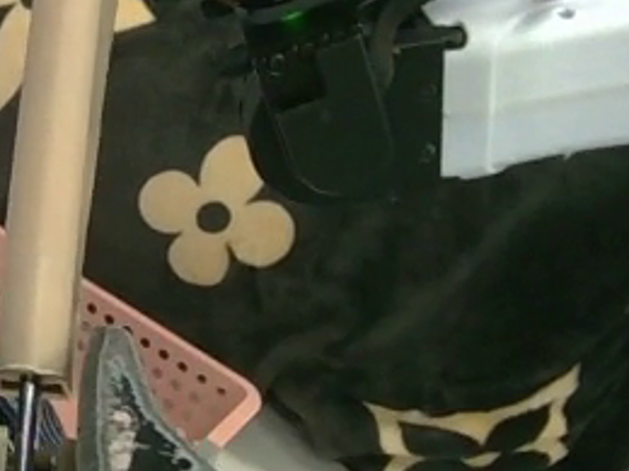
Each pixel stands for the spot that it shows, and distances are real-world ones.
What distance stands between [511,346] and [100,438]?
1.888 ft

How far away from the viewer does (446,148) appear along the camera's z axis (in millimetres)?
369

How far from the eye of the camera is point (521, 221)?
2.087 ft

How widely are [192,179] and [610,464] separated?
0.32 m

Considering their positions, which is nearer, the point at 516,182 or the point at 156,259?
the point at 516,182

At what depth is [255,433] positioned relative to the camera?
2.454 feet

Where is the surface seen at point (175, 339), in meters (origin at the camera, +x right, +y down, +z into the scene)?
(-0.091, 0.067, 0.675)

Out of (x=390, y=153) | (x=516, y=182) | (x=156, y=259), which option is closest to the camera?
(x=390, y=153)

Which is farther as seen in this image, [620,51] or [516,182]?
[516,182]

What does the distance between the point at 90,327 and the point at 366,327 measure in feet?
0.59

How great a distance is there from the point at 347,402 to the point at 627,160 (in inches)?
8.64

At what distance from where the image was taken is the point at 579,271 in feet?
2.13

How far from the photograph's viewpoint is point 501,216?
0.64 m

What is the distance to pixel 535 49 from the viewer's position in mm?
362

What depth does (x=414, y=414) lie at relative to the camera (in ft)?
2.24

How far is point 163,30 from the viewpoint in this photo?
66.9cm

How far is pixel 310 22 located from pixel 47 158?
0.685ft

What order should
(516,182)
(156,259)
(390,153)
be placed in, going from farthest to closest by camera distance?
(156,259), (516,182), (390,153)

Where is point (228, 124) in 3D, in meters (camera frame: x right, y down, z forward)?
(-0.055, -0.069, 0.658)

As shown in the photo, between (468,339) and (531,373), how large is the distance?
0.04 metres

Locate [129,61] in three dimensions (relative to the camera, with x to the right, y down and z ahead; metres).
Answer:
(-0.120, -0.113, 0.671)

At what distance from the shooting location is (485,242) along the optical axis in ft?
2.10
